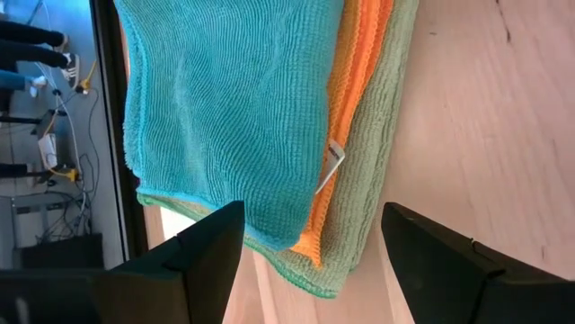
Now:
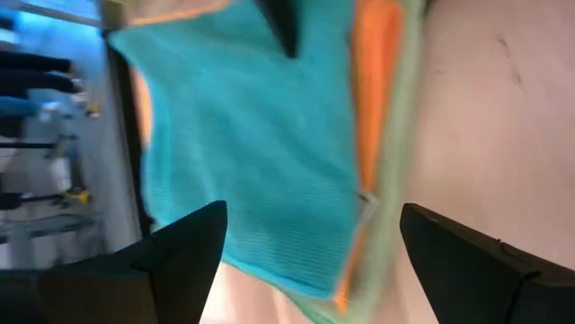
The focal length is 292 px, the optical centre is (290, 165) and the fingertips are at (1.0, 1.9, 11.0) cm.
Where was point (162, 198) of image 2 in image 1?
[137, 147]
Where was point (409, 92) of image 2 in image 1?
[402, 48]
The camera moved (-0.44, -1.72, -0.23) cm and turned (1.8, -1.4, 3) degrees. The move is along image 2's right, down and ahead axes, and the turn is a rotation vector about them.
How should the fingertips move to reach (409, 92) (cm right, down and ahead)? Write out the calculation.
In image 1: (402, 48)
Lens distortion: small
With the camera's turn undone = (402, 48) rotated by (-1.8, 1.4, -3) degrees = (403, 52)
Shift in y = 52 - 92 = -40 px
Pixels from centre = 52 - 165 = -113 px
Depth = (focal length * move down - pixels from centre * move ahead) / shift = (292 * (-1.72) - (-113) * (-0.23)) / (-40) = (-502.24 - 25.99) / (-40) = -528.23 / (-40) = 13.2 cm
Right of the camera = (x - centre x) * depth / focal length = (409 - 290) * 13.2 / 292 = 5.4 cm
Down from the camera = (y - centre y) * depth / focal length = (92 - 165) * 13.2 / 292 = -3.3 cm
Offset = (right, down, depth) - fingertips = (5.4, -3.3, 13.2) - (1.0, 1.9, 11.0) = (4.4, -5.2, 2.2) cm
Is that point where the fingertips would close? no
